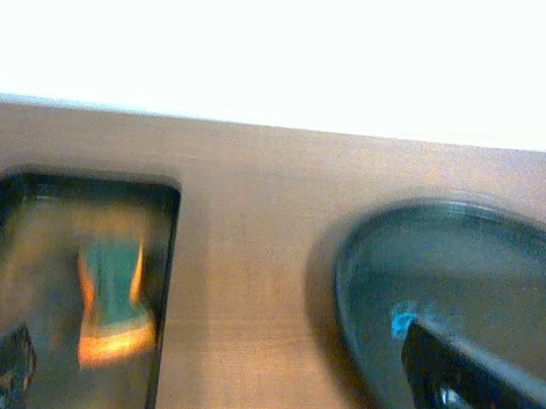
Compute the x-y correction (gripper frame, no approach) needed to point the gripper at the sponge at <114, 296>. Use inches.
Left by 3.2 in, down by 4.5 in

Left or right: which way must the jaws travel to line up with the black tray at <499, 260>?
Right

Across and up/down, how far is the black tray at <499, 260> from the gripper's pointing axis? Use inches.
Right by 12.2 in, down by 6.3 in

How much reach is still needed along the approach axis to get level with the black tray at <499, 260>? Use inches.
10.9 in

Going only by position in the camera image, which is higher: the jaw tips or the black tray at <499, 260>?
The black tray at <499, 260>

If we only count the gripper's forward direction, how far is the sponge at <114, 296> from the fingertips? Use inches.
6.3 in

